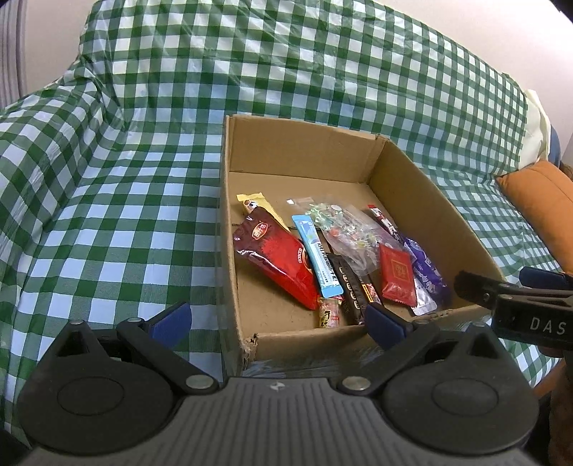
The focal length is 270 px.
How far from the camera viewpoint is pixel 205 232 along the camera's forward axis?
0.365 m

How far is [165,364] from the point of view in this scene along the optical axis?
0.212 ft

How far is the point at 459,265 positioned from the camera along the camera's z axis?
0.917ft

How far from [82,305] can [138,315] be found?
0.245 feet

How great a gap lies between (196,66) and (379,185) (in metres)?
0.453

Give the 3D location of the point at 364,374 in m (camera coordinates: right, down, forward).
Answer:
(0.023, 0.036, 0.062)

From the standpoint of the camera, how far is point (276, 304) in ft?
0.880

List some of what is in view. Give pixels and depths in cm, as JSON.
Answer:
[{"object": "large red pouch", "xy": [275, 261], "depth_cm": 26.3}, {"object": "light blue stick", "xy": [318, 258], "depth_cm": 29.4}, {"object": "open cardboard box", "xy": [297, 157], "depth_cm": 42.8}]

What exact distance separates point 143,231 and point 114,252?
2.13 inches

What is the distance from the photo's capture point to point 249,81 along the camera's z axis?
50.7 cm

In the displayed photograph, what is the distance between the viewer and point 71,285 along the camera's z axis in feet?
0.822

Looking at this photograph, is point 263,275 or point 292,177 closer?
point 263,275

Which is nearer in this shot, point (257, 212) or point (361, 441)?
point (361, 441)

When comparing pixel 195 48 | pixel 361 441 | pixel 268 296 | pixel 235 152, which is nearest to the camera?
pixel 361 441

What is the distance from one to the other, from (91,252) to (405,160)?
0.488 m

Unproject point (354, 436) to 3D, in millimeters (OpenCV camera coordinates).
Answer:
(15, 39, 40)

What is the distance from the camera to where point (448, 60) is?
520 millimetres

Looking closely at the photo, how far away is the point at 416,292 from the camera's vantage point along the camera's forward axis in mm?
298
